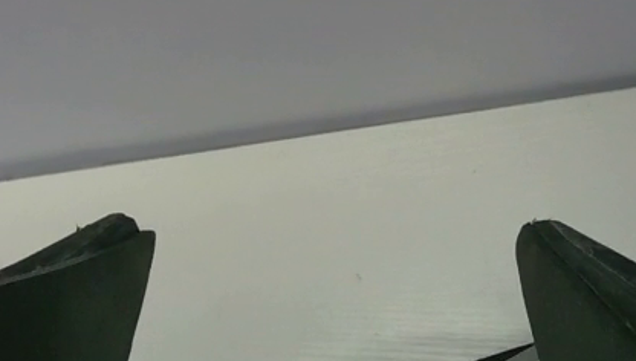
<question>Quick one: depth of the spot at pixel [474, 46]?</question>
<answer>310 millimeters.</answer>
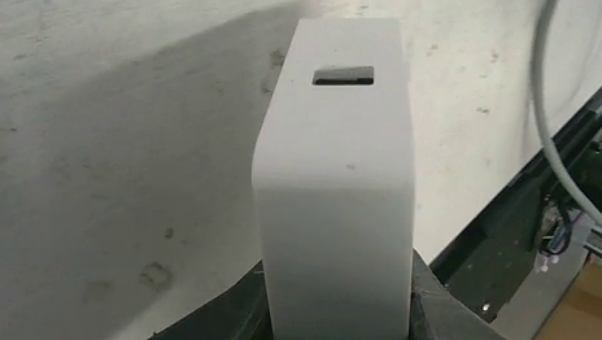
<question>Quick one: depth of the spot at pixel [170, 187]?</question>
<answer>137 millimeters.</answer>
